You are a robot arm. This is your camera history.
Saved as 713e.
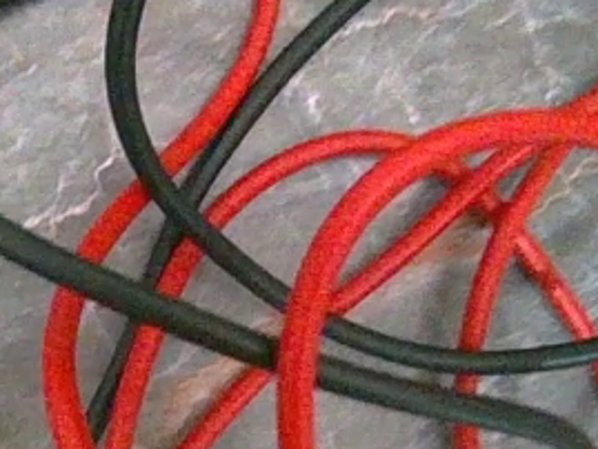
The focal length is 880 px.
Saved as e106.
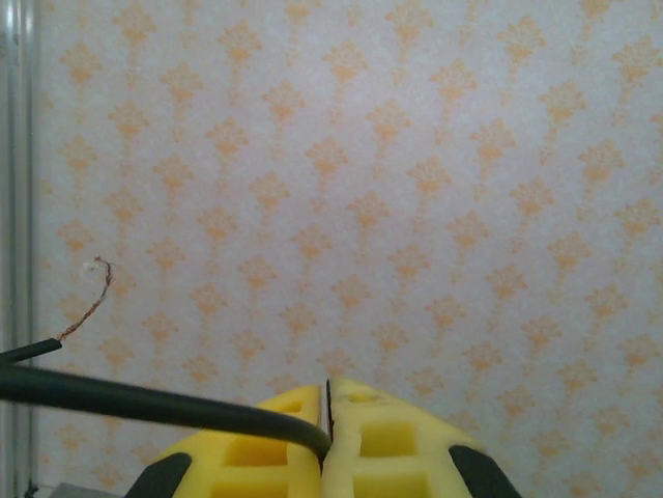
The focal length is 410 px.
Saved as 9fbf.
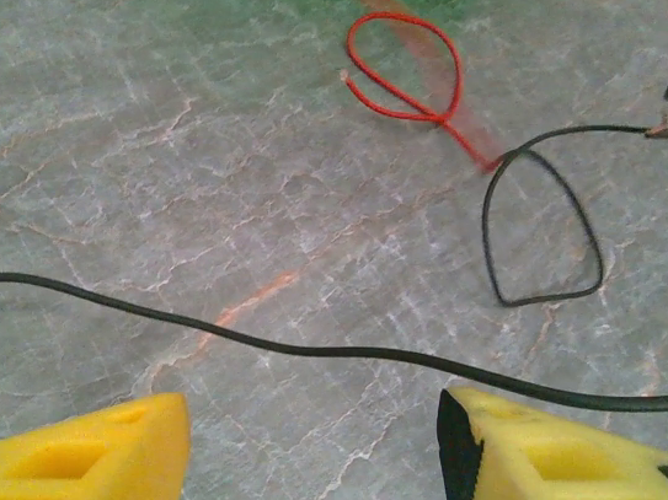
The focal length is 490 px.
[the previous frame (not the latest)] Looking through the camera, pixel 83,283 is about 0.641 m away.
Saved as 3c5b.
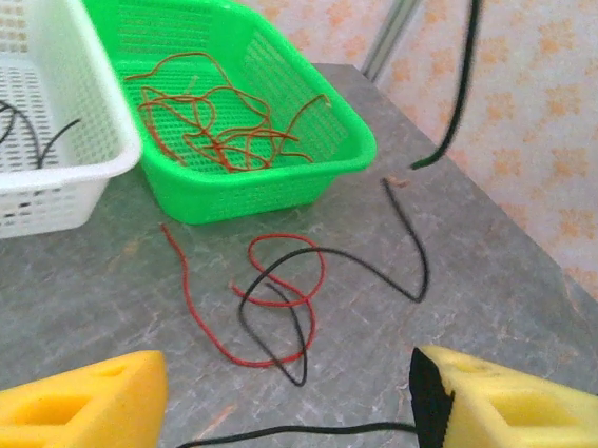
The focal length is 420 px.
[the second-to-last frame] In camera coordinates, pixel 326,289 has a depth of 0.231 m.
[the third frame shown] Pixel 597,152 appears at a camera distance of 0.342 m.
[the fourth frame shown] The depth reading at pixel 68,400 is 0.071 m.
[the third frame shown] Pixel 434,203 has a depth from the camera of 0.271 m.
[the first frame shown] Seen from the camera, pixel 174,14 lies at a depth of 0.115 m.
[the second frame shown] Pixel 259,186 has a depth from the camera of 0.581 m.
